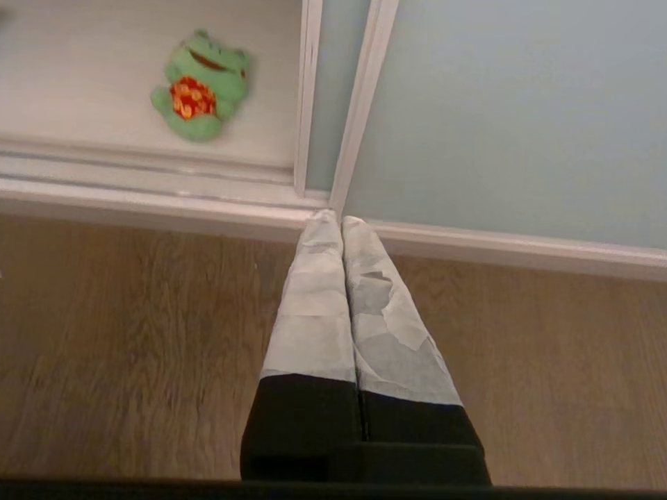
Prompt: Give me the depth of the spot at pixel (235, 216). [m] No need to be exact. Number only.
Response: 0.69

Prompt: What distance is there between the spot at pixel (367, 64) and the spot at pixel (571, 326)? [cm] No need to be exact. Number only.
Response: 57

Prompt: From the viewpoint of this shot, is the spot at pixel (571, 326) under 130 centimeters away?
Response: Yes.

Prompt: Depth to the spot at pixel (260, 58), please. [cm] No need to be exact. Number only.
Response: 79

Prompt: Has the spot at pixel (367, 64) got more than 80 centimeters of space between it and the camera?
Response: No.

